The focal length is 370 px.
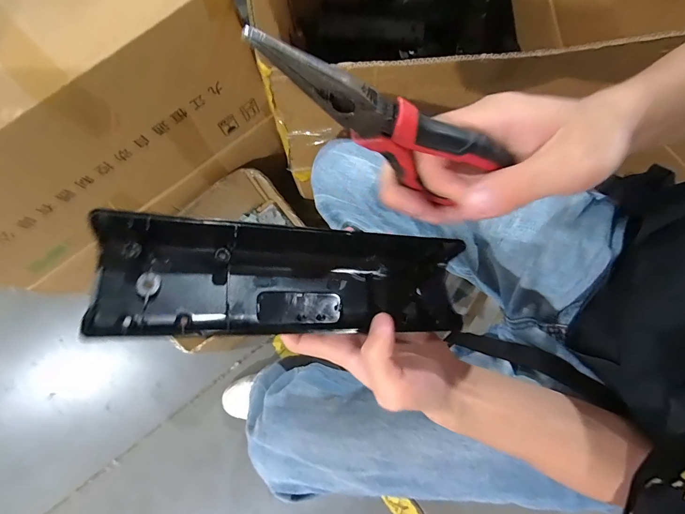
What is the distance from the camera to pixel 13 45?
422 millimetres

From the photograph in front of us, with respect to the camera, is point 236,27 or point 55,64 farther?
point 236,27

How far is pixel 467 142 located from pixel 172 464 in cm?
94.7

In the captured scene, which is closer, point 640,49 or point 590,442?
point 590,442

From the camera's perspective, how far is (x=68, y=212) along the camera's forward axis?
0.57m

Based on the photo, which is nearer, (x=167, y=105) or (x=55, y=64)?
(x=55, y=64)

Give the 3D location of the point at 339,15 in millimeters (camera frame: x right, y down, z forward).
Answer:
(-7, -540, 820)

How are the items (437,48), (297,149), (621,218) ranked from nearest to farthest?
(621,218)
(297,149)
(437,48)

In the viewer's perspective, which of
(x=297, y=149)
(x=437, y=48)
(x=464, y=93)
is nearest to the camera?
(x=464, y=93)

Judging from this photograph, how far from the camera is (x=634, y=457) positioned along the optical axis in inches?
11.88

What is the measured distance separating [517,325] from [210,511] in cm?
80.2

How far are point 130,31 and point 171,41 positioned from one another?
4.4 centimetres

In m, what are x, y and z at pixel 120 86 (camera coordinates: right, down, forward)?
(-0.282, -0.217, 0.466)

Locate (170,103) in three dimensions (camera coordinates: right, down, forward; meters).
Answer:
(-0.251, -0.223, 0.535)

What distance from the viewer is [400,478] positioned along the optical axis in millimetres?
359

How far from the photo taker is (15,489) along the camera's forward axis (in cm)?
83.9

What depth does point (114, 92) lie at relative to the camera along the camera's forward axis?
0.47m

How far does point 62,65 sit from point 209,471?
832 mm

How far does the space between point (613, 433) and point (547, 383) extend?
7.1 cm

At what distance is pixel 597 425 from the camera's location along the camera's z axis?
1.006 ft

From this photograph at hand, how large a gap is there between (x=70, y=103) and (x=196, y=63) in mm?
165

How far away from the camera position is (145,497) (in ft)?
2.62

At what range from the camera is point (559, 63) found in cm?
42.9
